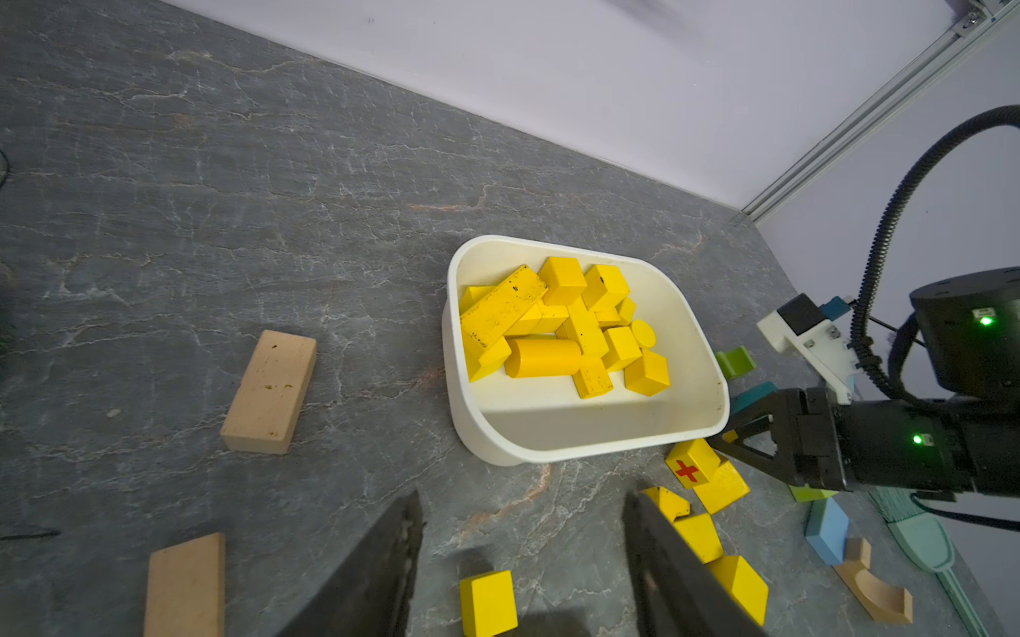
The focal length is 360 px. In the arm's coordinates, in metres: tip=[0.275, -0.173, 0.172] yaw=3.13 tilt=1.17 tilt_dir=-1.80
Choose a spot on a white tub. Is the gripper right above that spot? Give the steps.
White tub: at (518, 419)
Where the gripper would land: (396, 565)
Gap right in the picture ≈ 0.077 m
Gap up in the picture ≈ 0.093 m
Picture right, in the arm's axes = (cos(yaw), sin(yaw)) = (cos(3.13), sin(3.13)) = (-1.000, 0.012)
Picture up, in the arm's axes = (-sin(yaw), cos(yaw)) = (-0.012, -1.000)
Move = gap right * picture right + gap up * picture up = 0.077 * (-1.000, 0.012) + 0.093 * (-0.012, -1.000) = (-0.078, -0.092) m
Target = tip + move = (0.275, -0.173) + (-0.078, -0.092) = (0.197, -0.265) m
Distance to move = sqrt((-0.078)^2 + (-0.092)^2) = 0.121 m
Lined up (within 0.02 m)? 0.121 >= 0.02, so no
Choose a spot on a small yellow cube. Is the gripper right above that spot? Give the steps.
Small yellow cube: at (486, 602)
Where the gripper would land: (396, 565)
Gap right in the picture ≈ 0.047 m
Gap up in the picture ≈ -0.016 m
Picture right, in the arm's axes = (cos(yaw), sin(yaw)) = (cos(3.13), sin(3.13)) = (-1.000, 0.012)
Picture up, in the arm's axes = (-sin(yaw), cos(yaw)) = (-0.012, -1.000)
Move = gap right * picture right + gap up * picture up = 0.047 * (-1.000, 0.012) + (-0.016) * (-0.012, -1.000) = (-0.047, 0.017) m
Target = tip + move = (0.275, -0.173) + (-0.047, 0.017) = (0.228, -0.156) m
Distance to move = sqrt((-0.047)^2 + 0.017^2) = 0.050 m
Lined up (within 0.02 m)? 0.050 >= 0.02, so no
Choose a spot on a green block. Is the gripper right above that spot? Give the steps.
Green block: at (734, 361)
Where the gripper would land: (396, 565)
Gap right in the picture ≈ 0.344 m
Gap up in the picture ≈ 0.192 m
Picture right, in the arm's axes = (cos(yaw), sin(yaw)) = (cos(3.13), sin(3.13)) = (-1.000, 0.012)
Picture up, in the arm's axes = (-sin(yaw), cos(yaw)) = (-0.012, -1.000)
Move = gap right * picture right + gap up * picture up = 0.344 * (-1.000, 0.012) + 0.192 * (-0.012, -1.000) = (-0.346, -0.188) m
Target = tip + move = (0.275, -0.173) + (-0.346, -0.188) = (-0.071, -0.361) m
Distance to move = sqrt((-0.346)^2 + (-0.188)^2) = 0.394 m
Lined up (within 0.02 m)? 0.394 >= 0.02, so no
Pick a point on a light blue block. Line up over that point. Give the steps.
Light blue block: at (826, 523)
Where the gripper would land: (396, 565)
Gap right in the picture ≈ 0.412 m
Gap up in the picture ≈ 0.041 m
Picture right, in the arm's axes = (cos(yaw), sin(yaw)) = (cos(3.13), sin(3.13)) = (-1.000, 0.012)
Picture up, in the arm's axes = (-sin(yaw), cos(yaw)) = (-0.012, -1.000)
Move = gap right * picture right + gap up * picture up = 0.412 * (-1.000, 0.012) + 0.041 * (-0.012, -1.000) = (-0.412, -0.036) m
Target = tip + move = (0.275, -0.173) + (-0.412, -0.036) = (-0.137, -0.209) m
Distance to move = sqrt((-0.412)^2 + (-0.036)^2) = 0.414 m
Lined up before the move (within 0.02 m)? 0.414 >= 0.02, so no
